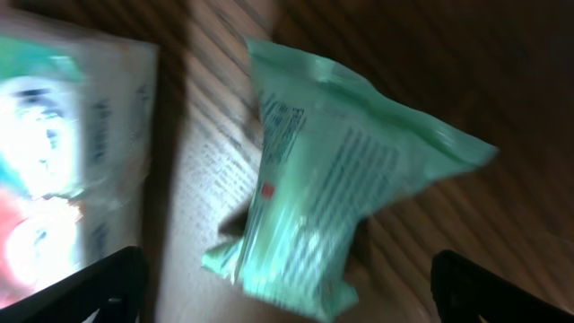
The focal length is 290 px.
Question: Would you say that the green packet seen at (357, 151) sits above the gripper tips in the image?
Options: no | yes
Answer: yes

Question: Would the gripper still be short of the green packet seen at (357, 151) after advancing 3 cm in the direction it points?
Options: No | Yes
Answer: No

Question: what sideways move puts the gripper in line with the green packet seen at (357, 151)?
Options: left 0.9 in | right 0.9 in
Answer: right 0.9 in

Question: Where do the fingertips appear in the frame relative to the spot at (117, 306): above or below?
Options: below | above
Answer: above

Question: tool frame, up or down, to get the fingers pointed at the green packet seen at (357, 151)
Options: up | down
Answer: up

